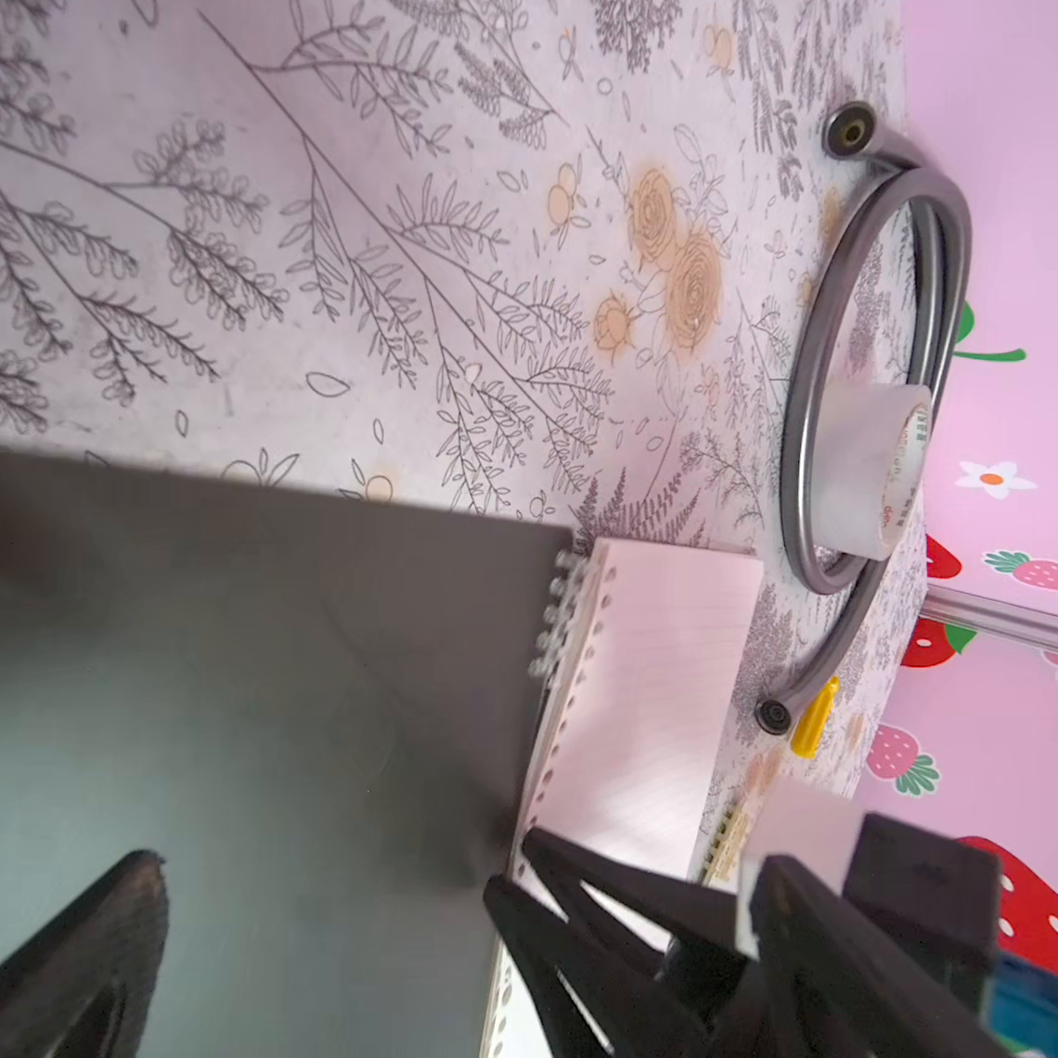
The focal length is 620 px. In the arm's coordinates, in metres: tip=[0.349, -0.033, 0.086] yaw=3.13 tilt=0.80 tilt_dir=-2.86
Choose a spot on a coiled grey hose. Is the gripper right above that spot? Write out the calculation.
Coiled grey hose: pixel (801, 396)
Where the gripper would land: (252, 691)
Gap right in the picture ~ 0.305 m
Gap up in the picture ~ 0.048 m
Picture right, in the arm's axes = (cos(yaw), sin(yaw)) = (cos(3.13), sin(3.13)) = (-1.000, 0.012)
Picture up, in the arm's axes = (-sin(yaw), cos(yaw)) = (-0.012, -1.000)
Move = gap right * picture right + gap up * picture up = 0.305 * (-1.000, 0.012) + 0.048 * (-0.012, -1.000) = (-0.306, -0.044) m
New position = tip + move = (0.349, -0.033) + (-0.306, -0.044) = (0.043, -0.077) m
Length of the move = sqrt((-0.306)**2 + (-0.044)**2) = 0.309 m
Lined up (within 0.02 m)? 0.309 >= 0.02, so no
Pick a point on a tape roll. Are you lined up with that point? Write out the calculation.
Tape roll: pixel (861, 470)
Where the gripper would land: (252, 691)
Gap right in the picture ~ 0.344 m
Gap up in the picture ~ 0.007 m
Picture right, in the arm's axes = (cos(yaw), sin(yaw)) = (cos(3.13), sin(3.13)) = (-1.000, 0.012)
Picture up, in the arm's axes = (-sin(yaw), cos(yaw)) = (-0.012, -1.000)
Move = gap right * picture right + gap up * picture up = 0.344 * (-1.000, 0.012) + 0.007 * (-0.012, -1.000) = (-0.344, -0.003) m
New position = tip + move = (0.349, -0.033) + (-0.344, -0.003) = (0.005, -0.036) m
Length of the move = sqrt((-0.344)**2 + (-0.003)**2) = 0.344 m
Lined up (within 0.02 m)? 0.344 >= 0.02, so no
